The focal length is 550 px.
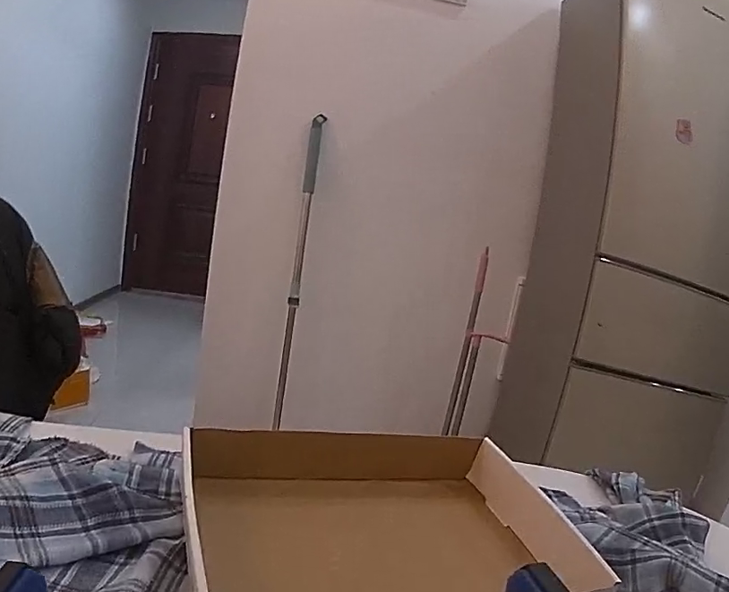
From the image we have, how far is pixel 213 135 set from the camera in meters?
4.044

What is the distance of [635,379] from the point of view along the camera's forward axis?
122.1 centimetres

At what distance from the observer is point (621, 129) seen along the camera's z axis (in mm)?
1133

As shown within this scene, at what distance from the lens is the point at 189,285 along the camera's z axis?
4.203 metres

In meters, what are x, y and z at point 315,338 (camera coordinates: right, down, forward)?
(-0.147, 0.127, 1.661)

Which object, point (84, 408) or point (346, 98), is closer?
point (346, 98)

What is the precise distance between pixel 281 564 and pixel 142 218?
13.951 ft

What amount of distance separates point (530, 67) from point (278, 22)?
2.508ft

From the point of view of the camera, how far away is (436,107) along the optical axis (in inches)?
62.39

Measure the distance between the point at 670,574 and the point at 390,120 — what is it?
1.460 metres

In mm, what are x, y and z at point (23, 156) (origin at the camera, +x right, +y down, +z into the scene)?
(-1707, -816, 2416)

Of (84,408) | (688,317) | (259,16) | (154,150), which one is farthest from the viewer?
(154,150)

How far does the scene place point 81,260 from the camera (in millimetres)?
3336

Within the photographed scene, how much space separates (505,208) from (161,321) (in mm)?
2647

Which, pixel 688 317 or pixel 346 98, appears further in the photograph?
pixel 346 98

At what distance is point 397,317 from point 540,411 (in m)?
0.526

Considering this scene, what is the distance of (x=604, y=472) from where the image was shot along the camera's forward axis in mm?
516

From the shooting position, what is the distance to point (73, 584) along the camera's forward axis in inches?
9.21

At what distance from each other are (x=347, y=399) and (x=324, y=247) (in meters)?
0.474

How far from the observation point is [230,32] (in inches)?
154.34

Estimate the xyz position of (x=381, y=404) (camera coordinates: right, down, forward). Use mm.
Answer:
(54, 336, 1703)

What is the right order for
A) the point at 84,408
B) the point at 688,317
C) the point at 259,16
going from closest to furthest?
the point at 688,317 < the point at 259,16 < the point at 84,408
